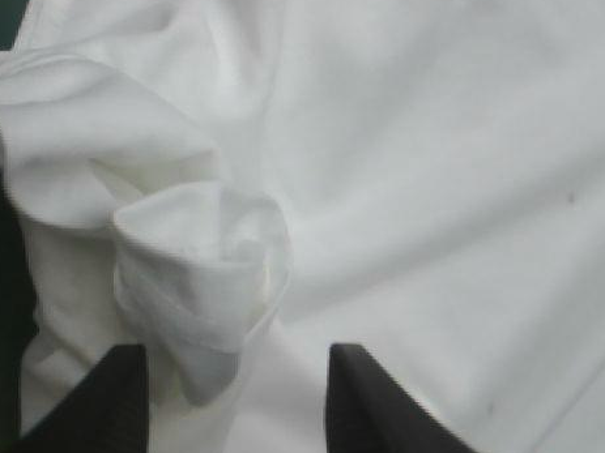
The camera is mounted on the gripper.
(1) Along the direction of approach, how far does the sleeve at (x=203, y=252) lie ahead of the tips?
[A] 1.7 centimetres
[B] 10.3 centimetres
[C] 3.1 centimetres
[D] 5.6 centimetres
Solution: A
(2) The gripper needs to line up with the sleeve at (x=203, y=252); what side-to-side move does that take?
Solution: left by 0.8 centimetres
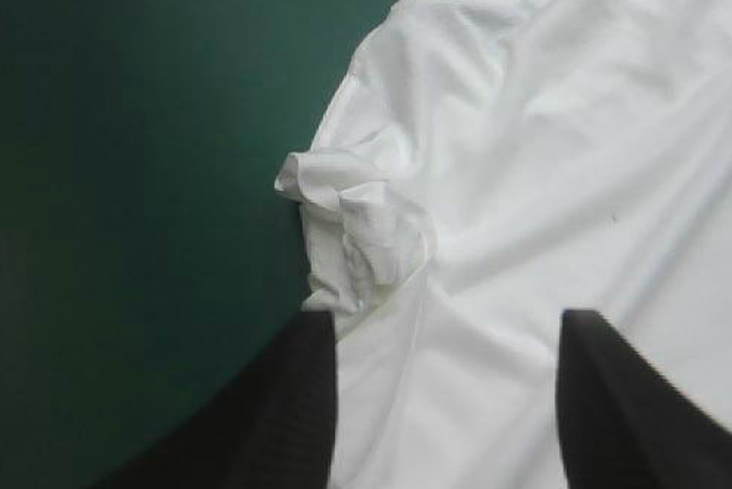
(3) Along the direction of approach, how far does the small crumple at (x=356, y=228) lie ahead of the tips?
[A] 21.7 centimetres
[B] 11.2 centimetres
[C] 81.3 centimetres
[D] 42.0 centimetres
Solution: A
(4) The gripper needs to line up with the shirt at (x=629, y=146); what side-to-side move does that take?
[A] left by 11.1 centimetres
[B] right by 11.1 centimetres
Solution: B
